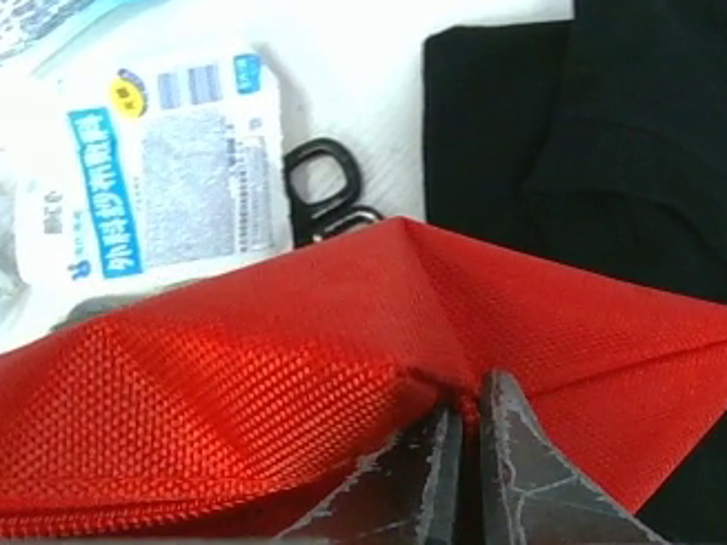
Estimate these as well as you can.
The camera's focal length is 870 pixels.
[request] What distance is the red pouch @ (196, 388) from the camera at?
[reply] Looks like 0.118 m.
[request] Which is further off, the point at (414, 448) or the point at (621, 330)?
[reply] The point at (621, 330) sits farther back.
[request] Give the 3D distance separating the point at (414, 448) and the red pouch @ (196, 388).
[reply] Just about 0.031 m.
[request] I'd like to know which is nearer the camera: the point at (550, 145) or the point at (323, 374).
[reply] The point at (323, 374) is closer to the camera.
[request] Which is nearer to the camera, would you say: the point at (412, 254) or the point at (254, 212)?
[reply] Closer: the point at (412, 254)
